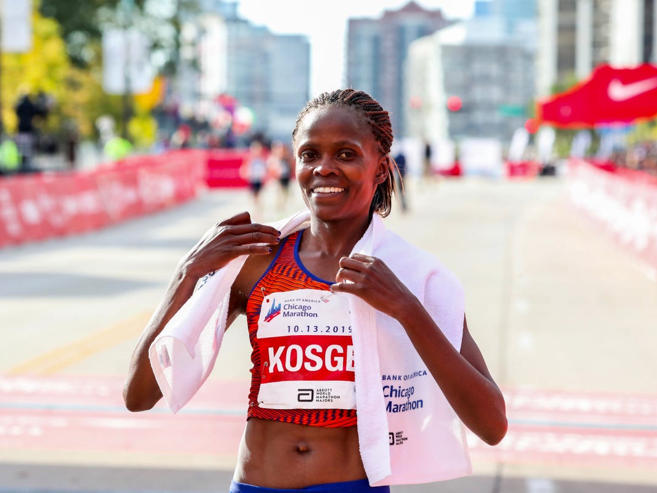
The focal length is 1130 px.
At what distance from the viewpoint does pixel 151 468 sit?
21.1ft

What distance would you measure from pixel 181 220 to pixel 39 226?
5.90 metres

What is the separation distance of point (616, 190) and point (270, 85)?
17.5m

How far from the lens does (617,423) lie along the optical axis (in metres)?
7.47

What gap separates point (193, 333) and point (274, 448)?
33 centimetres

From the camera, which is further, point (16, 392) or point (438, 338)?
point (16, 392)

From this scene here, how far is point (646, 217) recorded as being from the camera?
1792 centimetres

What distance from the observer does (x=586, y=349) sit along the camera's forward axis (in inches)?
402

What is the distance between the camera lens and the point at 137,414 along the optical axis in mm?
7775

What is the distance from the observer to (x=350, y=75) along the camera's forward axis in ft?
13.1

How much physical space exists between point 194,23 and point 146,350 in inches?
2635

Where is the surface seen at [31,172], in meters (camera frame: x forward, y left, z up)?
(28.46, 7.45, 1.84)

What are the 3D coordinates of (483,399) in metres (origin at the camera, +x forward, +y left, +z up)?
(2.52, -0.34, -0.34)

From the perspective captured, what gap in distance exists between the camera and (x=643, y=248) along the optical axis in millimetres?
17548

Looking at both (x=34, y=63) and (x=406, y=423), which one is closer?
(x=406, y=423)

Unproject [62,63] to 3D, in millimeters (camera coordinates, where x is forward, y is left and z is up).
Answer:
(48235, 11289, 7748)

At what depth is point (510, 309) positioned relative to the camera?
497 inches

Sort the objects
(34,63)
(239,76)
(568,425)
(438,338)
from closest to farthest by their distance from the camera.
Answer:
(438,338), (568,425), (239,76), (34,63)

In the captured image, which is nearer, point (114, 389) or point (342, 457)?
point (342, 457)

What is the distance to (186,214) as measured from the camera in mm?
28613

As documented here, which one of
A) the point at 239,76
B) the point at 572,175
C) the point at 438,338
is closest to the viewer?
the point at 438,338

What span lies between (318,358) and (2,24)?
80.2 ft

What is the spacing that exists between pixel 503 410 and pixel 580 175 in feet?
99.8
